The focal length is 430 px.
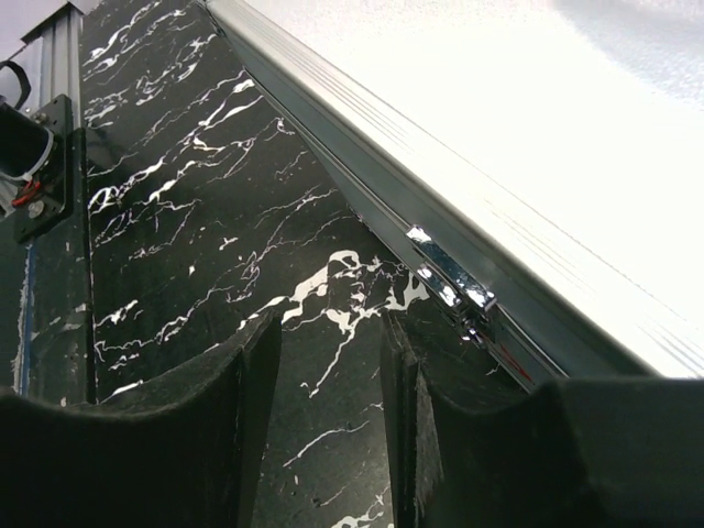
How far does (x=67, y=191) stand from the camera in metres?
0.427

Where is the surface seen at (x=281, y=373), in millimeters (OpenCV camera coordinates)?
(-43, 63, 259)

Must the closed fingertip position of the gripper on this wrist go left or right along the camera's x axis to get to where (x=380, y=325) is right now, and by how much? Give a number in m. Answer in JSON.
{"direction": "right", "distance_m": 0.024}

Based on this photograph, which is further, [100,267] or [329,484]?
[100,267]

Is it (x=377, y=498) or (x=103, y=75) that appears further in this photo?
(x=103, y=75)

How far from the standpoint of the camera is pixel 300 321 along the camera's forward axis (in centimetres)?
26.7

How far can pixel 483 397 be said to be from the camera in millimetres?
69

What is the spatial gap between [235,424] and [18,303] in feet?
1.344

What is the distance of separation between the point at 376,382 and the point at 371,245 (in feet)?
0.273

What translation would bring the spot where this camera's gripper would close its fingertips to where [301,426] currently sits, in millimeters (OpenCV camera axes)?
(-20, 71, 91)

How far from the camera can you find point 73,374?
12.93 inches

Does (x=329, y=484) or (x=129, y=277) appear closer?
(x=329, y=484)

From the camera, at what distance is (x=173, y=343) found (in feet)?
0.983

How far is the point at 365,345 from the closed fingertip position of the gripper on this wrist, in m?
0.100

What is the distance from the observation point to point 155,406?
0.065m

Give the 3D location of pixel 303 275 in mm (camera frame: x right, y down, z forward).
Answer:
(-32, 5, 280)

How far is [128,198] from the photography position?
15.21 inches

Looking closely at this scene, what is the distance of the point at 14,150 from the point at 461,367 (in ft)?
1.664

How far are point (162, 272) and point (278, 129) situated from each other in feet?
0.474

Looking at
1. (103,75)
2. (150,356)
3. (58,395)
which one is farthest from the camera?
(103,75)

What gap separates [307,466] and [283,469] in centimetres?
1.5

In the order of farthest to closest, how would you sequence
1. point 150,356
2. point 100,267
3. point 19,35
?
point 19,35, point 100,267, point 150,356

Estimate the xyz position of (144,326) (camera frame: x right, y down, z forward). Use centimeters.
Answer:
(-15.3, 4.3, 31.7)

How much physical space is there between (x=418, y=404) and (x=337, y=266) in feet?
0.655

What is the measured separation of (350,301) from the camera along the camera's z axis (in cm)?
25.9

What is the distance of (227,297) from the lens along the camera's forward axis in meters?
0.297

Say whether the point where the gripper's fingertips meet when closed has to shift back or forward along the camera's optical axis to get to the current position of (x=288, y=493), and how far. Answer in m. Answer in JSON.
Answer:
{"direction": "forward", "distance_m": 0.079}
